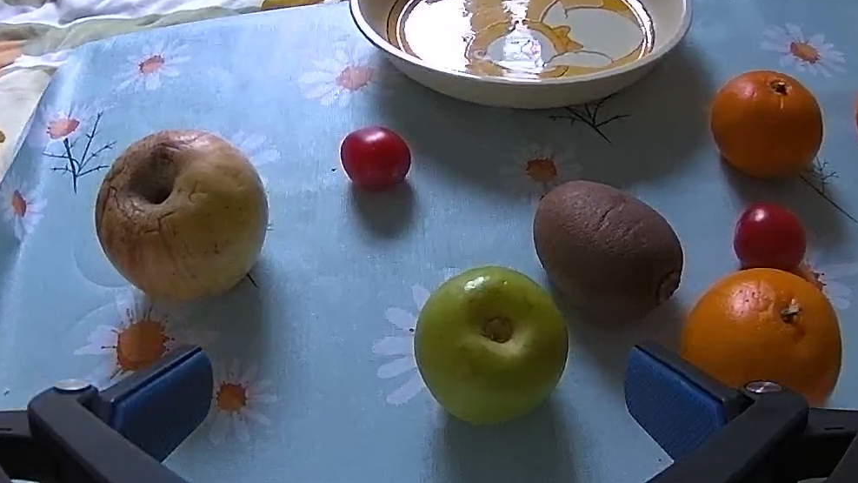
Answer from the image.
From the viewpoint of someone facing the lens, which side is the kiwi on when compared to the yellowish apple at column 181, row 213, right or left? Left.
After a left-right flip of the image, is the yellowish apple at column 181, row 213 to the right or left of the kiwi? Right.
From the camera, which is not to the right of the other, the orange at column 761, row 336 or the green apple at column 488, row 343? The green apple.
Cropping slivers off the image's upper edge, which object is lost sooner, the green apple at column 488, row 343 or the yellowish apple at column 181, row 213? The yellowish apple.
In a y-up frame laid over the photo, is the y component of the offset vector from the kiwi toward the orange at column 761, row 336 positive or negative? Negative.
